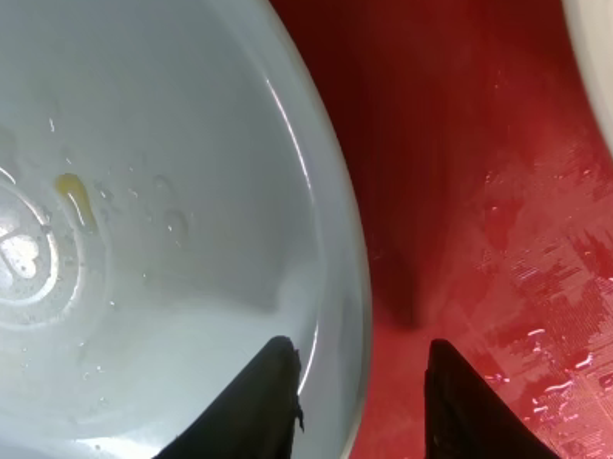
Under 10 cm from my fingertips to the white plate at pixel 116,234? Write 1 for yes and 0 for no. 1
